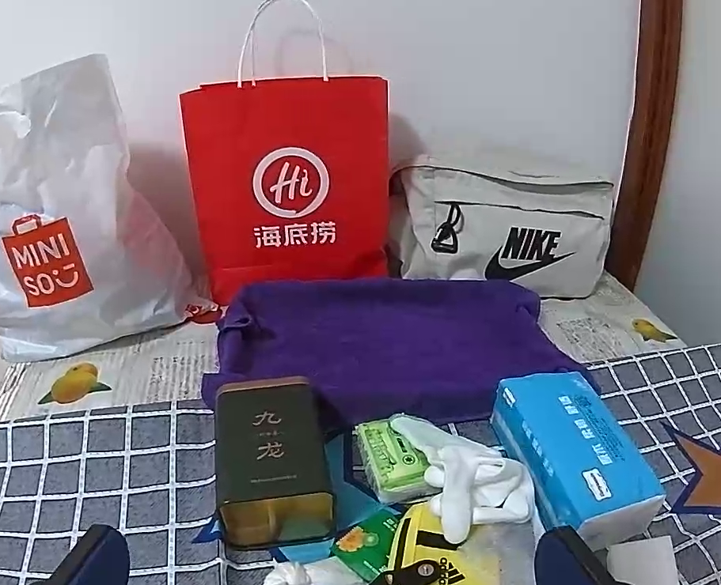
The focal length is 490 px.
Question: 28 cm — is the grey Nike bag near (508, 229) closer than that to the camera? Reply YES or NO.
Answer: NO

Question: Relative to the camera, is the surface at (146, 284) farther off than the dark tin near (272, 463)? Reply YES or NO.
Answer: YES

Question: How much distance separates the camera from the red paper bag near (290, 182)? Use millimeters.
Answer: 543 mm

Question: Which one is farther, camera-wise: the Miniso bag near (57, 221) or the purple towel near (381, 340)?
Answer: The purple towel

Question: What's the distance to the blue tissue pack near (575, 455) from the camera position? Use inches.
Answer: 12.8 in

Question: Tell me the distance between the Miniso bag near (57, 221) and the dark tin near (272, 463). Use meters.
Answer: 0.323 m

